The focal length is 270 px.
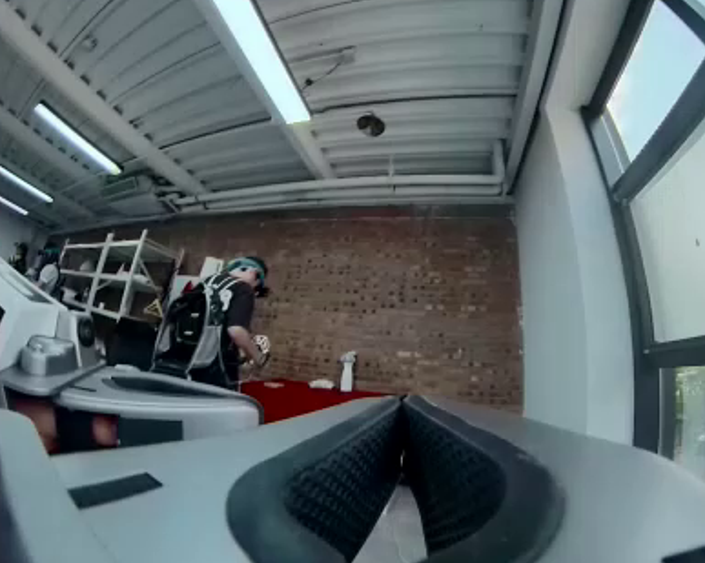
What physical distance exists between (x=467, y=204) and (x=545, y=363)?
1.639 metres

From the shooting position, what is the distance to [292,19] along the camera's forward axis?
1.319m

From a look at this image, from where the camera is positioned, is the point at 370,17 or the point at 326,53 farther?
the point at 326,53

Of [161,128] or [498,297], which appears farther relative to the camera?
[161,128]

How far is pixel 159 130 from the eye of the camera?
246.6 centimetres

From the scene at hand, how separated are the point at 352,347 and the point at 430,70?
2.280 meters

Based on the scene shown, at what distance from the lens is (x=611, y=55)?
2.604 feet

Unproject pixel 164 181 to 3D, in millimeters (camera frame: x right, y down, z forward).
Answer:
(-2531, -1249, 3287)

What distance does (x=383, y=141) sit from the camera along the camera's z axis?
2.322 metres

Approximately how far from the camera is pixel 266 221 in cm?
312.4

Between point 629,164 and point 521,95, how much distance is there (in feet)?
2.952

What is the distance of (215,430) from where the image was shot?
13.4cm

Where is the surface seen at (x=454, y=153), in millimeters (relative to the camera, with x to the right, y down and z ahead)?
(934, -1201, 2304)

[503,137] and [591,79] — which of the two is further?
[503,137]

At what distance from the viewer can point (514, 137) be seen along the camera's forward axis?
5.642ft

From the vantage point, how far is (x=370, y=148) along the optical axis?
243.9 cm

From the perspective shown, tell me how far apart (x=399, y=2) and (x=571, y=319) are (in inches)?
79.45
